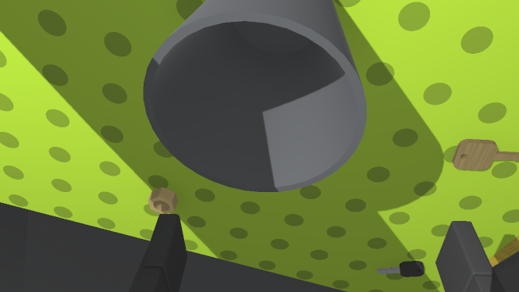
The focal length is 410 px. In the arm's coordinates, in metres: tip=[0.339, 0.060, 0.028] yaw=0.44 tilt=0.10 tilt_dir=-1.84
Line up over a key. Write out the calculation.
Key: pixel (483, 154)
Spot straight below the gripper: (317, 118)
Gap right in the picture ≈ 0.110 m
Gap up in the picture ≈ -0.069 m
Picture right, in the arm's axes = (cos(yaw), sin(yaw)) = (cos(0.44), sin(0.44)) = (0.905, 0.426)
Picture up, in the arm's axes = (-sin(yaw), cos(yaw)) = (-0.426, 0.905)
Move = gap right × picture right + gap up × picture up = 0.110 × (0.905, 0.426) + (-0.069) × (-0.426, 0.905) = (0.129, -0.016) m
Goal = tip + move = (0.339, 0.060) + (0.129, -0.016) = (0.468, 0.044) m
Length of the move = √(0.129² + (-0.016)²) = 0.130 m
Lined up before the move (within 0.02 m)? 0.130 ≥ 0.02, so no
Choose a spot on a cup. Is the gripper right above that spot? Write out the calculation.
Cup: pixel (259, 82)
Spot straight below the gripper: (317, 118)
Gap right in the picture ≈ -0.031 m
Gap up in the picture ≈ -0.005 m, ignoring height (the point only appears above the landing spot because of the viewpoint)
Picture right, in the arm's axes = (cos(yaw), sin(yaw)) = (cos(0.44), sin(0.44)) = (0.905, 0.426)
Picture up, in the arm's axes = (-sin(yaw), cos(yaw)) = (-0.426, 0.905)
Move = gap right × picture right + gap up × picture up = -0.031 × (0.905, 0.426) + (-0.005) × (-0.426, 0.905) = (-0.026, -0.018) m
Goal = tip + move = (0.339, 0.060) + (-0.026, -0.018) = (0.313, 0.042) m
Length of the move = √((-0.026)² + (-0.018)²) = 0.032 m
Lined up (within 0.02 m)? 0.032 ≥ 0.02, so no
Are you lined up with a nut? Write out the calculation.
Nut: pixel (161, 204)
Spot straight below the gripper: (317, 118)
Gap right in the picture ≈ -0.116 m
Gap up in the picture ≈ -0.144 m
Picture right, in the arm's axes = (cos(yaw), sin(yaw)) = (cos(0.44), sin(0.44)) = (0.905, 0.426)
Picture up, in the arm's axes = (-sin(yaw), cos(yaw)) = (-0.426, 0.905)
Move = gap right × picture right + gap up × picture up = -0.116 × (0.905, 0.426) + (-0.144) × (-0.426, 0.905) = (-0.044, -0.180) m
Goal = tip + move = (0.339, 0.060) + (-0.044, -0.180) = (0.295, -0.120) m
Length of the move = √((-0.044)² + (-0.180)²) = 0.185 m
Lined up (within 0.02 m)? 0.185 ≥ 0.02, so no
